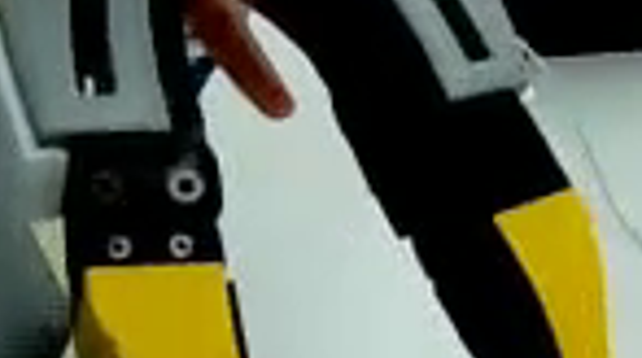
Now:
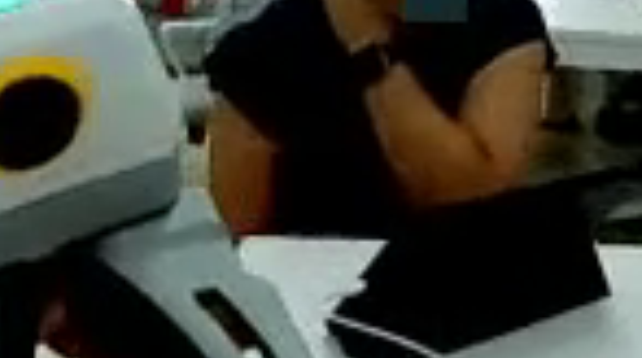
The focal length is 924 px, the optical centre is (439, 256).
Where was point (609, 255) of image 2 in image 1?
out of view
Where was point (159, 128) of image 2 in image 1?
moved
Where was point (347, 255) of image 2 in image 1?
out of view
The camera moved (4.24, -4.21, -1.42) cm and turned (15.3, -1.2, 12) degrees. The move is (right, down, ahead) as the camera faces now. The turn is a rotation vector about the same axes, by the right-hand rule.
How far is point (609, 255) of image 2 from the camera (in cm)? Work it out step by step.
Match in image 1: out of view, so can't triangulate
Estimated depth ≈ 81.4 cm
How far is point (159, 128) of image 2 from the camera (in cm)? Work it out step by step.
Match in image 1: it moved, so can't triangulate
Estimated depth ≈ 19.7 cm
